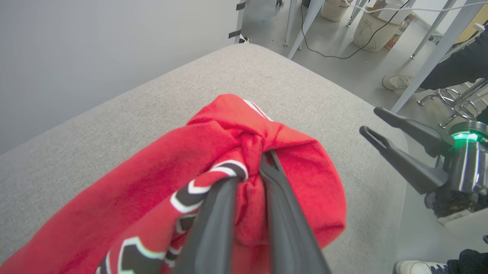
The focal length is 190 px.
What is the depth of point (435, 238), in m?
0.61
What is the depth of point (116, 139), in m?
0.26
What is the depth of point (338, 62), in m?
1.40
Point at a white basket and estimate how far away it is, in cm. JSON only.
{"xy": [370, 24], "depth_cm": 149.6}
